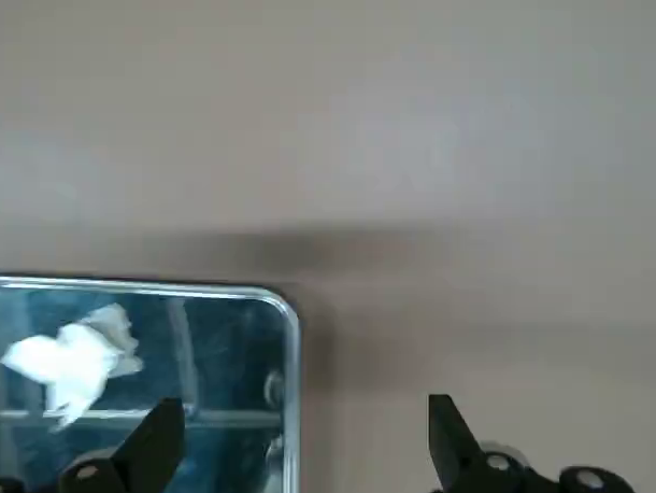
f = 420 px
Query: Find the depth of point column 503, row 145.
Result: Roughly 25.0cm from the viewpoint.
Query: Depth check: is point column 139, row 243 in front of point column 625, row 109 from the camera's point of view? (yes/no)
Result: No.
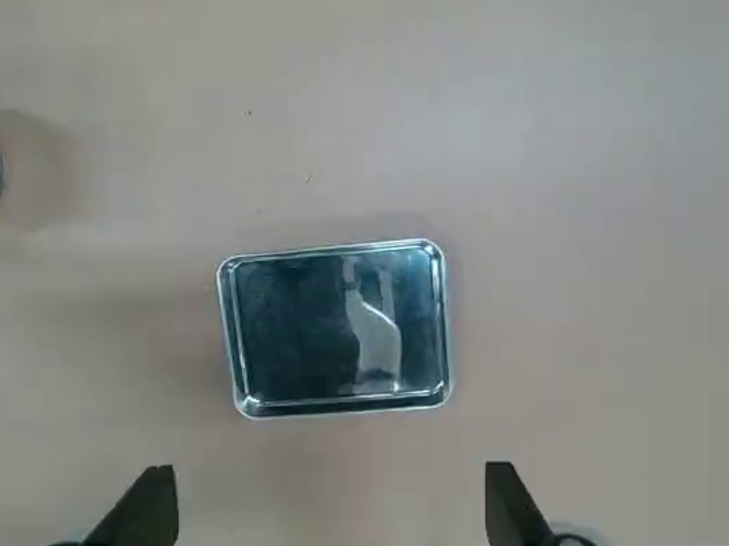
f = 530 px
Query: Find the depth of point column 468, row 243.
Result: Roughly 61.3cm from the viewpoint.
